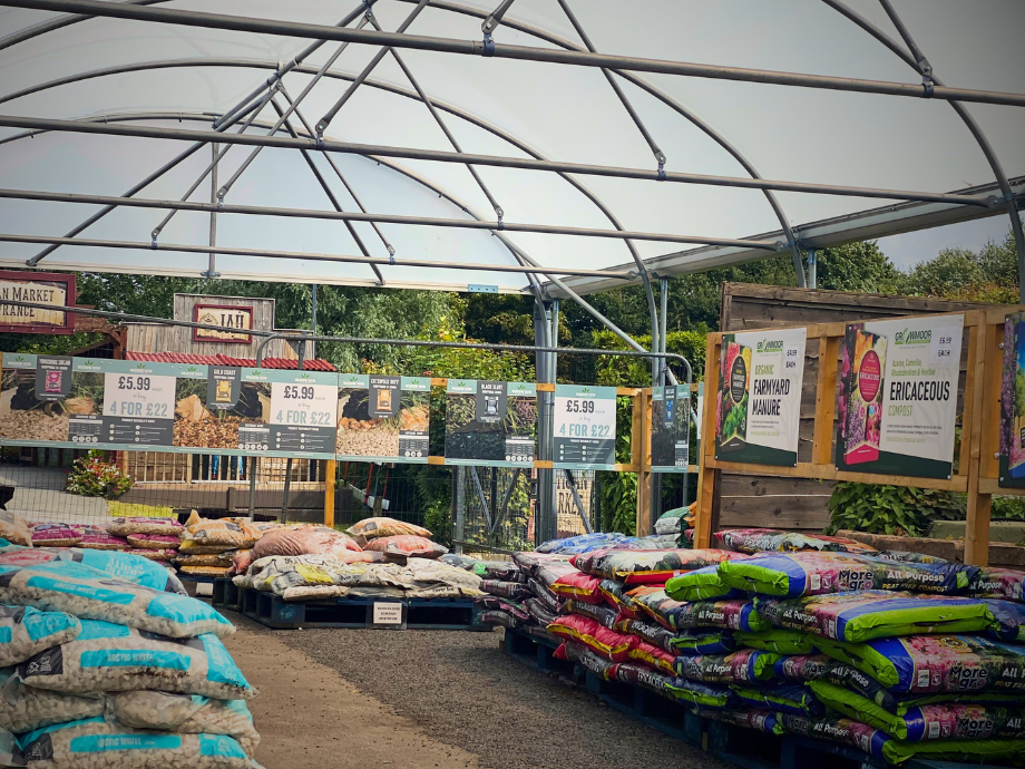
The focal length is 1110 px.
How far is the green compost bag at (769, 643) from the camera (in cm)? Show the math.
Edges: (736, 641), (812, 641)
Real size ≈ 36.6 cm
Apparent size = 812 - 736 = 76 px
Distance from the camera = focal length * real size / apparent size = 1110 * 36.6 / 76 = 534.6 cm
